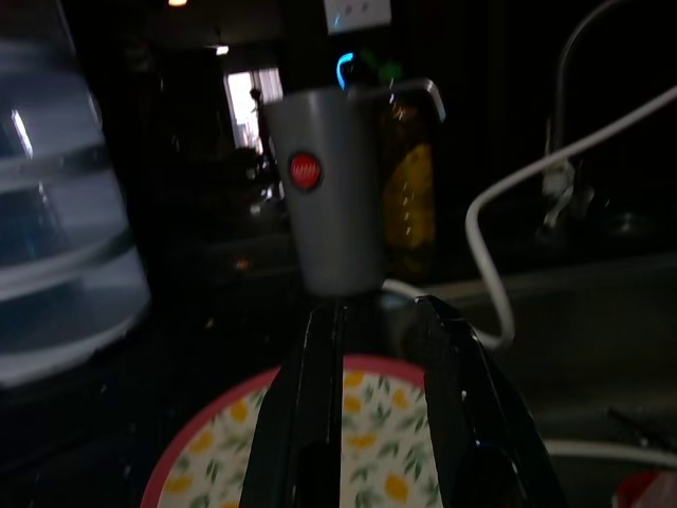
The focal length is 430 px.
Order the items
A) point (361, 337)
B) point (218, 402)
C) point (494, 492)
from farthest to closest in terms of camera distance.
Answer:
point (361, 337), point (218, 402), point (494, 492)

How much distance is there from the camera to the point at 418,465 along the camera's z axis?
257mm

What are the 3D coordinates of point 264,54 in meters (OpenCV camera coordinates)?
(-0.107, -0.267, 0.573)

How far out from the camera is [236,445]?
285 millimetres

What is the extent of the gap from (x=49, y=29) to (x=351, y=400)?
1.592 ft

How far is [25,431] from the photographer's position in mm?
362

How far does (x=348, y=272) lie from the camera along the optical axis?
518 mm

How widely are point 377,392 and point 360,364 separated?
0.035 m

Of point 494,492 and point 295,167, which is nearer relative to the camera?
point 494,492

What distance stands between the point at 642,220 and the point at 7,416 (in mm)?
789

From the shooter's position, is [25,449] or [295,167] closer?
[25,449]

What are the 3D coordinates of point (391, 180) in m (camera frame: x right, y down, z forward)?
(0.062, -0.096, 0.564)

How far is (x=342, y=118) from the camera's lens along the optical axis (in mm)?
461

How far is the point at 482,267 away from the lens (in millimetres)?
378

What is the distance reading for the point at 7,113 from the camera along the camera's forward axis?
0.439 m

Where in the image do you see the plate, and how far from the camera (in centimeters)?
(382, 443), 27.9 centimeters

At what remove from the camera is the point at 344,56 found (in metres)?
0.561

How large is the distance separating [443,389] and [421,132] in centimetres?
51.1
